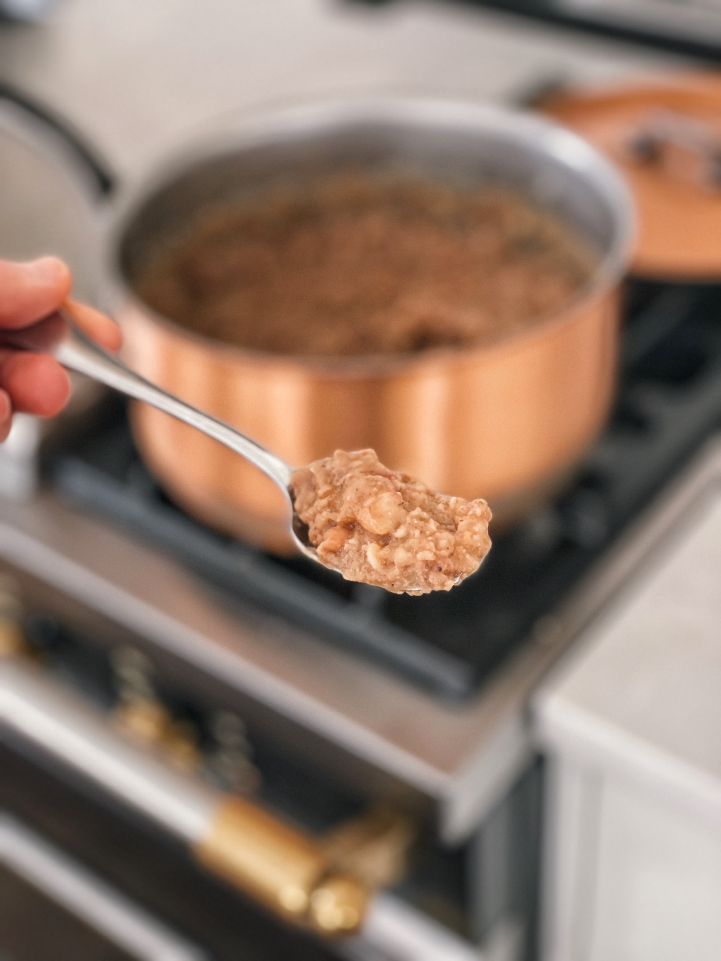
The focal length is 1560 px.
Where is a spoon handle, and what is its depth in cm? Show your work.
Pixel: (160, 399)
Endpoints: (61, 341), (290, 476)
Apparent size = sqrt((290 - 61)^2 + (476 - 341)^2) = 266 px
Real size: about 7.5 cm
Depth = focal length * real size / apparent size = 1560 * 7.5 / 266 = 44.0 cm
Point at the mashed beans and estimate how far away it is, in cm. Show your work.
Pixel: (366, 269)
Endpoints: (140, 277), (593, 258)
Apparent size = sqrt((593 - 140)^2 + (277 - 258)^2) = 453 px
Real size: about 18.1 cm
Depth = focal length * real size / apparent size = 1560 * 18.1 / 453 = 62.3 cm
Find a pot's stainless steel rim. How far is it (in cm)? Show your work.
Pixel: (390, 119)
Endpoints: (121, 200), (621, 181)
Apparent size = sqrt((621 - 121)^2 + (200 - 181)^2) = 500 px
Real size: about 20.0 cm
Depth = focal length * real size / apparent size = 1560 * 20.0 / 500 = 62.4 cm
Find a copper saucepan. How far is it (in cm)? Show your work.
Pixel: (385, 399)
Endpoints: (140, 372), (624, 264)
Apparent size = sqrt((624 - 140)^2 + (372 - 264)^2) = 496 px
Real size: about 17.6 cm
Depth = focal length * real size / apparent size = 1560 * 17.6 / 496 = 55.4 cm
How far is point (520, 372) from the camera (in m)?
0.53
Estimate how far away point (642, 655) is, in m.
0.54
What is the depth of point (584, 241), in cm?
63.1
